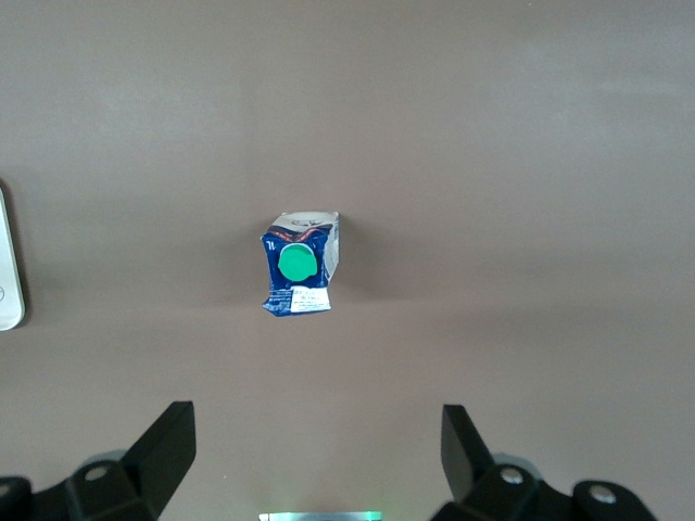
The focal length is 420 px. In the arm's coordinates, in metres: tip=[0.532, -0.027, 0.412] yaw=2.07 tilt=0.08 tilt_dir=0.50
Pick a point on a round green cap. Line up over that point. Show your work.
Round green cap: at (298, 265)
Where the gripper would land: (338, 255)
Error right in the image ≈ -0.033 m
Error up in the image ≈ 0.015 m, ignoring height (the point only appears below the landing spot because of the viewpoint)
Image right, in the arm's axes = (cos(yaw), sin(yaw)) = (cos(2.07), sin(2.07)) = (-0.479, 0.878)
Image up, in the arm's axes = (-sin(yaw), cos(yaw)) = (-0.878, -0.479)
Move = error right × image right + error up × image up = -0.033 × (-0.479, 0.878) + 0.015 × (-0.878, -0.479) = (0.003, -0.036) m
Target = tip + move = (0.532, -0.027) + (0.003, -0.036) = (0.535, -0.063) m
Distance to move = √(0.003² + (-0.036)²) = 0.036 m
Already lined up (within 0.02 m)? 0.036 ≥ 0.02, so no
